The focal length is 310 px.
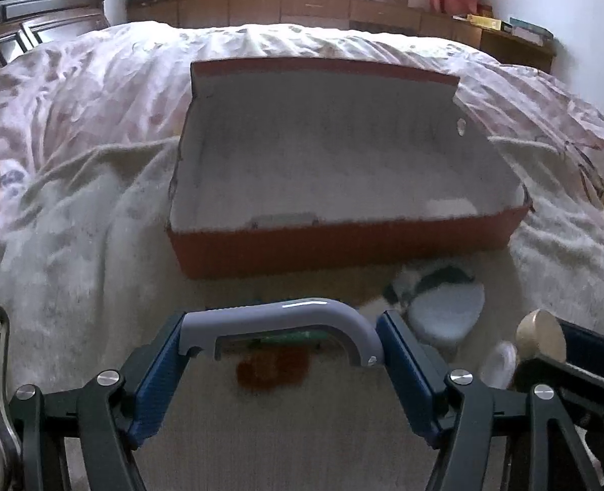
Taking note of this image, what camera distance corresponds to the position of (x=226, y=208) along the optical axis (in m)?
0.243

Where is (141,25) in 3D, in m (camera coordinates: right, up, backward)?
(-0.586, 0.813, -0.824)

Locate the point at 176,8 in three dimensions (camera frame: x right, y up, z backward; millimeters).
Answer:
(-897, 1726, -1645)

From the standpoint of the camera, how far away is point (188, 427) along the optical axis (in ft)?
0.472

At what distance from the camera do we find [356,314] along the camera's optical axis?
10.7 centimetres

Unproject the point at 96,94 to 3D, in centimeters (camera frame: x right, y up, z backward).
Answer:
(-36.6, 26.8, -41.8)

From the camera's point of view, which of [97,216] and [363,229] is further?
[97,216]

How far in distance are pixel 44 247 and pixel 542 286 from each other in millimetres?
431

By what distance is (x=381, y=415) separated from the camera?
0.158 metres

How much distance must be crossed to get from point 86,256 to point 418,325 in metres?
0.236

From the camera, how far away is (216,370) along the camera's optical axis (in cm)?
16.7

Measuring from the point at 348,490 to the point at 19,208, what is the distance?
15.44 inches

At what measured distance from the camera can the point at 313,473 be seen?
0.135 meters

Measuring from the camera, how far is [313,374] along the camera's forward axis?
6.74 inches

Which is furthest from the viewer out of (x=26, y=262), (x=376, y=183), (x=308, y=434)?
(x=376, y=183)

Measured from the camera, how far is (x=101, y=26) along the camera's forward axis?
44.13 inches

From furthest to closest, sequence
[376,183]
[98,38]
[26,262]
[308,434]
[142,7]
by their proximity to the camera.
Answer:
[142,7]
[98,38]
[376,183]
[26,262]
[308,434]

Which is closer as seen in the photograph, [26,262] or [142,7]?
[26,262]

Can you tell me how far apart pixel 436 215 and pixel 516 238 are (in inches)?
4.26

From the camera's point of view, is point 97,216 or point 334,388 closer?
point 334,388

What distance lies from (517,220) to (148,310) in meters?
0.288

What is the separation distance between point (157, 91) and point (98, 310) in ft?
1.153

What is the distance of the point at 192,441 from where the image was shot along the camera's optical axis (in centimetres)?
13.9
